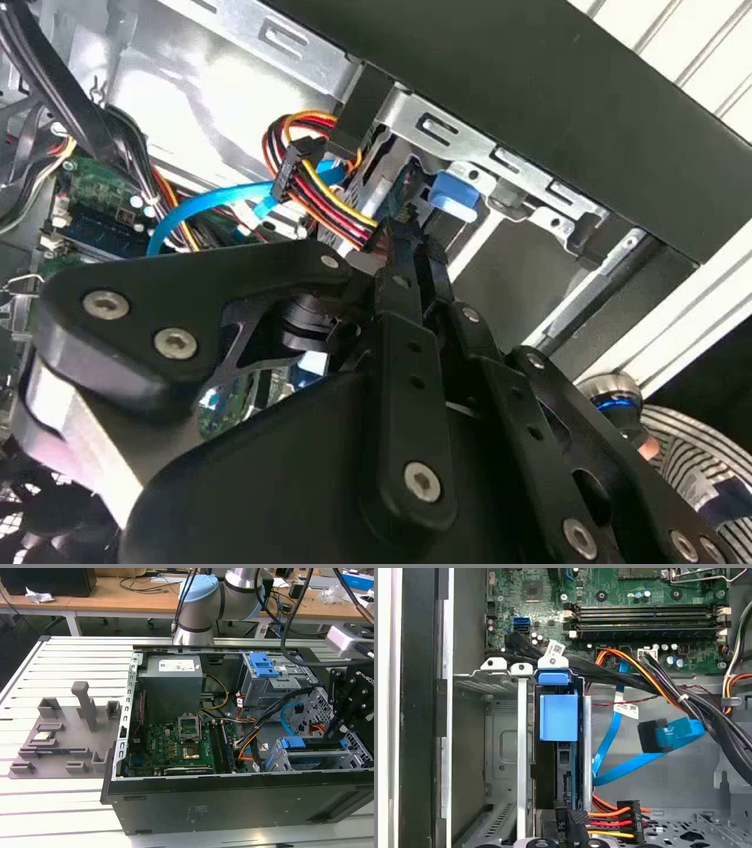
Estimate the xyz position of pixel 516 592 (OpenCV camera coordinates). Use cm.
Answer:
(-5.1, -12.3, 31.8)

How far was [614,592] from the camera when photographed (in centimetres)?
32.0

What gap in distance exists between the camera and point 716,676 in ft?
1.037

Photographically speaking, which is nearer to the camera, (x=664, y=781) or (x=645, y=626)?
(x=645, y=626)

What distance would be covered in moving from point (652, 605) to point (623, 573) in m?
0.045

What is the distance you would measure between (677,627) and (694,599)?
1.63 inches

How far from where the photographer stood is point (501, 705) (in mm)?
329

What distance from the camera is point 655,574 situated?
1.044ft

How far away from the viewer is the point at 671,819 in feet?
1.018

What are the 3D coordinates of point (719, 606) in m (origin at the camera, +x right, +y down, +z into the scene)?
(0.154, -0.102, 0.313)

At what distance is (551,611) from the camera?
31.7 centimetres

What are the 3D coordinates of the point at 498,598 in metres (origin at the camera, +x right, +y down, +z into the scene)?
(-0.071, -0.116, 0.317)

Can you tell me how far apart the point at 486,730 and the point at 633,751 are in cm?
16.0

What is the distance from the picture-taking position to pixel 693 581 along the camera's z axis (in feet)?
1.044

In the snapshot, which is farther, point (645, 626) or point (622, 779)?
point (622, 779)

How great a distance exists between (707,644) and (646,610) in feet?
0.236

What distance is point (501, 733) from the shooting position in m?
0.328

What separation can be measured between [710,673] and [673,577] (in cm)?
10.5

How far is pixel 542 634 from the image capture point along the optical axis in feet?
1.031
